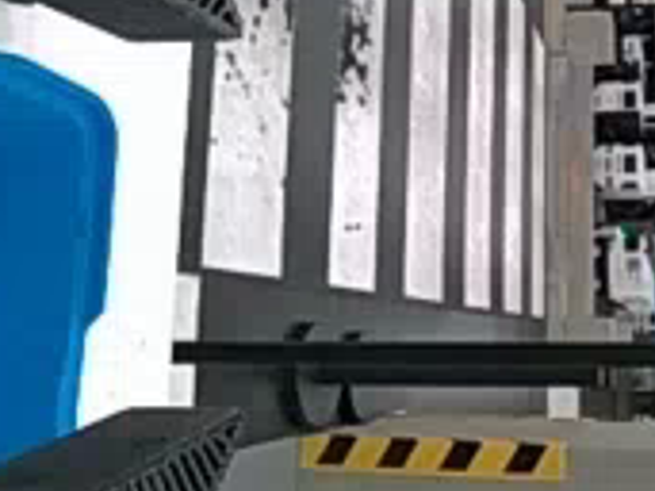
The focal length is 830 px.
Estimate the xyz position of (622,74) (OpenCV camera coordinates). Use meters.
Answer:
(3.246, -1.900, 8.752)

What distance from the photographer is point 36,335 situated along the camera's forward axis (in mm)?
476

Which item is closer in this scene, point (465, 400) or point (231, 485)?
point (231, 485)

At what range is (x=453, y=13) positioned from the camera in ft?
13.287

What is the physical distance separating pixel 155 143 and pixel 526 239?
531.0 centimetres

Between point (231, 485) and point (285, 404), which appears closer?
point (231, 485)

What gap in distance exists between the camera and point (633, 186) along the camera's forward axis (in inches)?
352.12

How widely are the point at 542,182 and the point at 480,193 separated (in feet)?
6.512

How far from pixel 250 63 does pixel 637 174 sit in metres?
7.505

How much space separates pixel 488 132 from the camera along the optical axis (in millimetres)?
4710

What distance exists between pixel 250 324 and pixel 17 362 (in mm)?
1829

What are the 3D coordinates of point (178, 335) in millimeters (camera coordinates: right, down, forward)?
(-318, 201, 2005)

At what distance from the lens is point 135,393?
63.2cm

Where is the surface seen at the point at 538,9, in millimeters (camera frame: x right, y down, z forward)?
(1625, -1841, 6253)

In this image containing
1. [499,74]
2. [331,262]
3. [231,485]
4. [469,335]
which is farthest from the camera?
[499,74]

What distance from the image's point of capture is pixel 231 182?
2.220 meters

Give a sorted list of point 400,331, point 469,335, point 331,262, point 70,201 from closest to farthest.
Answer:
1. point 70,201
2. point 331,262
3. point 400,331
4. point 469,335

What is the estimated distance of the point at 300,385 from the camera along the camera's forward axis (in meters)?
2.524

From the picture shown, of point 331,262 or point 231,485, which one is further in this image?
point 331,262

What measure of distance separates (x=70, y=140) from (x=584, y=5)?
717.8cm

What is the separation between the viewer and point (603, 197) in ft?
29.401

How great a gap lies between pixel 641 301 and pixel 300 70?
7724mm

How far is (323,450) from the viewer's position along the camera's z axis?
97.95 inches
